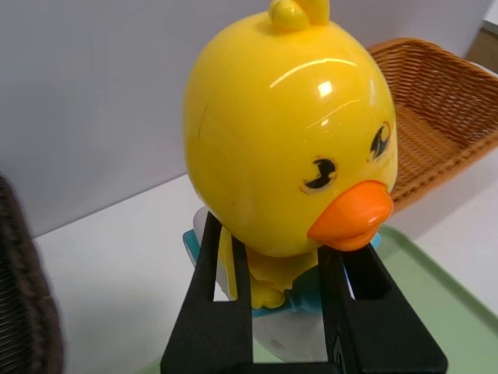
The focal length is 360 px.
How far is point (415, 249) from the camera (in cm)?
35.4
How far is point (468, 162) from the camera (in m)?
0.346
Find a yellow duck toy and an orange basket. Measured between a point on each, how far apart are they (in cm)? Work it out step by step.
Yellow duck toy: at (291, 114), depth ≈ 8.8 cm
Orange basket: at (463, 110), depth ≈ 45.0 cm
Gap across the image ≈ 27.8 cm
Depth gap = 45.0 - 8.8 = 36.2 cm
Straight-line distance = √(gap across the image² + depth gap²) = √(27.8² + 36.2²) = 45.6 cm
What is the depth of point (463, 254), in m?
0.362
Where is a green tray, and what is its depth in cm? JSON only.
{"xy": [496, 363], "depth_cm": 29.1}
